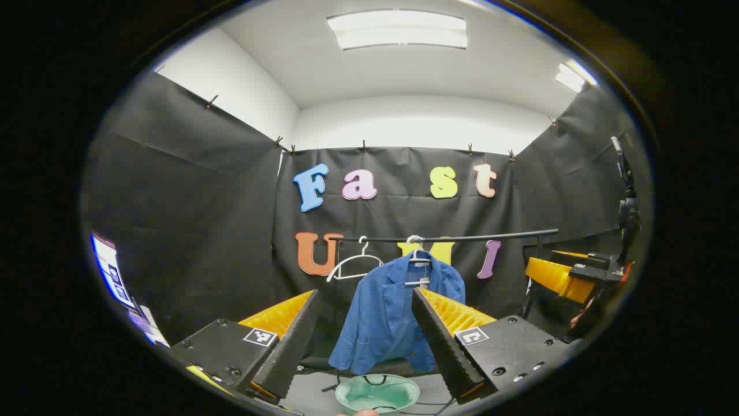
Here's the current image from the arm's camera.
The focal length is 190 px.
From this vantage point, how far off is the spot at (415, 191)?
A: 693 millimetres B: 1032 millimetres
B: 1032 millimetres
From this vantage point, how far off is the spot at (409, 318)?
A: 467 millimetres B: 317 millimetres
A: 467 millimetres
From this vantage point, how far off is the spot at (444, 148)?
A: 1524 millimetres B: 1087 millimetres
B: 1087 millimetres
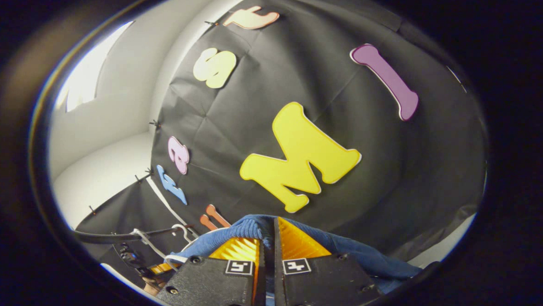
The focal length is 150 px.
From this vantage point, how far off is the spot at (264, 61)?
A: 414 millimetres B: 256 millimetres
A: 414 millimetres
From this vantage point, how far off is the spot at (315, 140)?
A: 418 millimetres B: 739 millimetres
A: 418 millimetres
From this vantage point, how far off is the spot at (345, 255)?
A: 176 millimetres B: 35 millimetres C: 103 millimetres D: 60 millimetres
D: 60 millimetres
